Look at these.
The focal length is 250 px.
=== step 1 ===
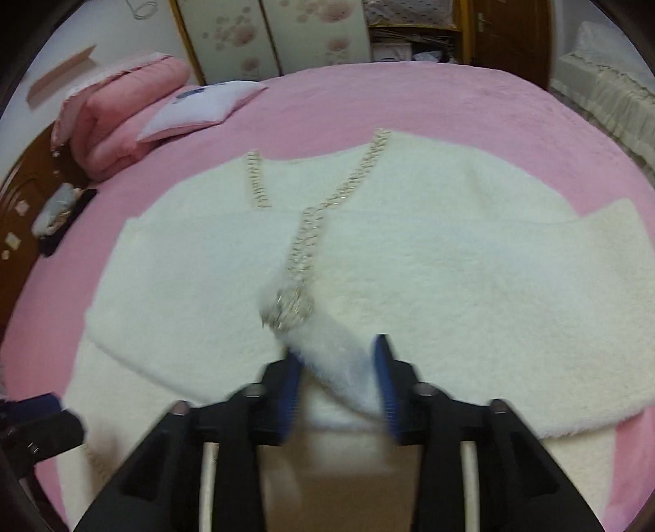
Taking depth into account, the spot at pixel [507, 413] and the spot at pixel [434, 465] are 3.4 centimetres apart.
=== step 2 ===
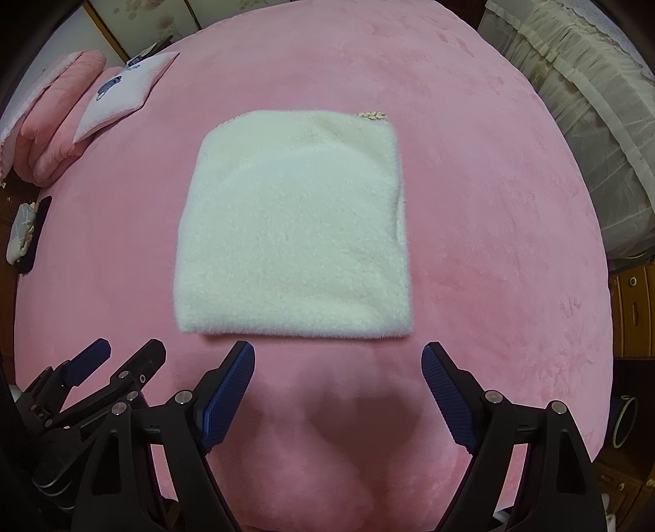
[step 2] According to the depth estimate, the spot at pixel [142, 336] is 31.1 centimetres from the camera.
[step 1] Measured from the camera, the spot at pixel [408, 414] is 6.8 centimetres away.
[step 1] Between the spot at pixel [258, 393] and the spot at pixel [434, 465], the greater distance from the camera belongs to the spot at pixel [258, 393].
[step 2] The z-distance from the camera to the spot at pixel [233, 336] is 30.1 centimetres.
